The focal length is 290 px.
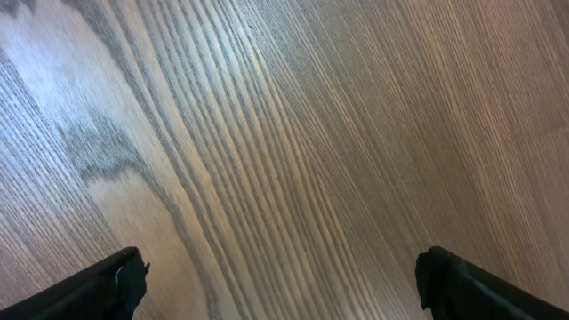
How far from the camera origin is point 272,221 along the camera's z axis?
0.219 meters

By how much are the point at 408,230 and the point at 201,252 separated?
0.543ft

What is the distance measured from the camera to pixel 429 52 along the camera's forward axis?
0.228 metres

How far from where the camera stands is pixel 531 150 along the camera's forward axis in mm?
250

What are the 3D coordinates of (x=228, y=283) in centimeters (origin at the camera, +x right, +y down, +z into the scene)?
(-4.3, 9.2, 21.8)

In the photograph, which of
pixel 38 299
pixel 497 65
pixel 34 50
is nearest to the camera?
pixel 38 299

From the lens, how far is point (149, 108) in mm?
200

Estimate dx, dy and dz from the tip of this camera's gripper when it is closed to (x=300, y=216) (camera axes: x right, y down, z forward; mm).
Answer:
(12, 9, 127)

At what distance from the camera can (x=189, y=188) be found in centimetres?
20.8

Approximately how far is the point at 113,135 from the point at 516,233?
0.339 m

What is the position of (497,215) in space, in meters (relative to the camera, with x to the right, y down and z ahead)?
(0.185, 0.048, 0.249)

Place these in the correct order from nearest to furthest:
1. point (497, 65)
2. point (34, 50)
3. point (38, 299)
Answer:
point (38, 299) → point (34, 50) → point (497, 65)

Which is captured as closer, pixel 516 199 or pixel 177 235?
pixel 177 235

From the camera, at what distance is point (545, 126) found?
0.250 m

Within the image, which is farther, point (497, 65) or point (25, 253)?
point (497, 65)

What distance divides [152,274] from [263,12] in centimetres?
20.6

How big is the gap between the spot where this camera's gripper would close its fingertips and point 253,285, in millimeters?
142

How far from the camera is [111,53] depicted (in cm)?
19.4

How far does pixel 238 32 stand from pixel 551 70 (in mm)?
267

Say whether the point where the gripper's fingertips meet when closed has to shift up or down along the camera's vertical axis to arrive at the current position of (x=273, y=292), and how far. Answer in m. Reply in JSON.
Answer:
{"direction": "down", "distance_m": 0.068}

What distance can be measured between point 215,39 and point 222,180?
0.330ft

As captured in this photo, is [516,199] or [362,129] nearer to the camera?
[362,129]

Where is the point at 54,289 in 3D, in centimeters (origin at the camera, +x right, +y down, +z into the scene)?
(-5.3, 2.9, 6.5)

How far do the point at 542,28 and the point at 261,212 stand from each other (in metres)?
0.282

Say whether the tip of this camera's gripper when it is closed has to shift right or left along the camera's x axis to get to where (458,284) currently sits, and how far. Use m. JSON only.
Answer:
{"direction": "right", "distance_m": 0.047}

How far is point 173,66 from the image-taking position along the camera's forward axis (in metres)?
0.200

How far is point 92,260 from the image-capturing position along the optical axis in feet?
0.661
